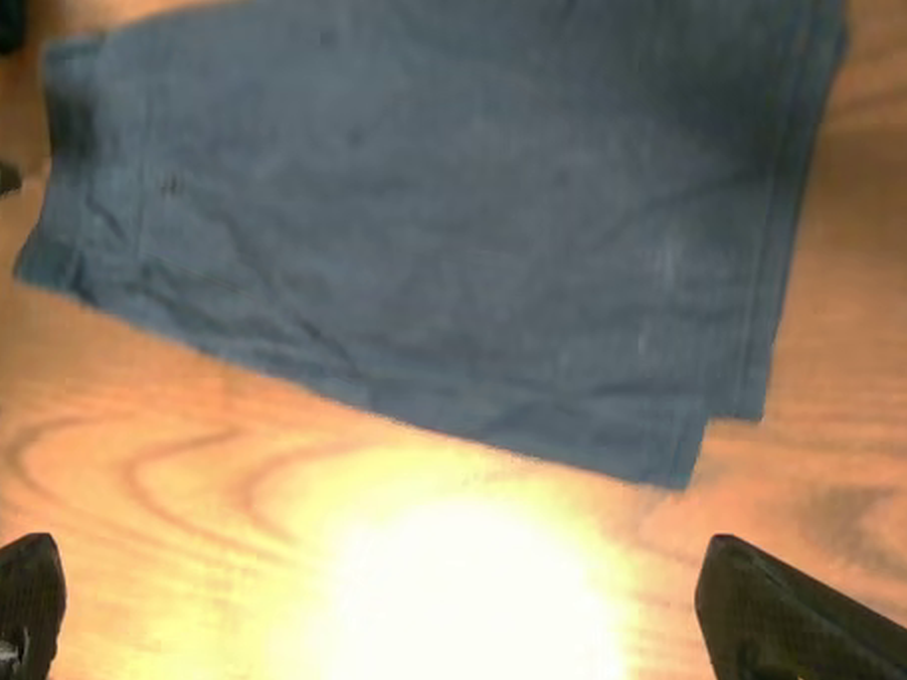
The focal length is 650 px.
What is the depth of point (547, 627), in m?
0.35
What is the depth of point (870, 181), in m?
0.32
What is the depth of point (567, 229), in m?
0.37
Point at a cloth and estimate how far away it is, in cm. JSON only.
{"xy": [434, 197], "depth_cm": 40.0}
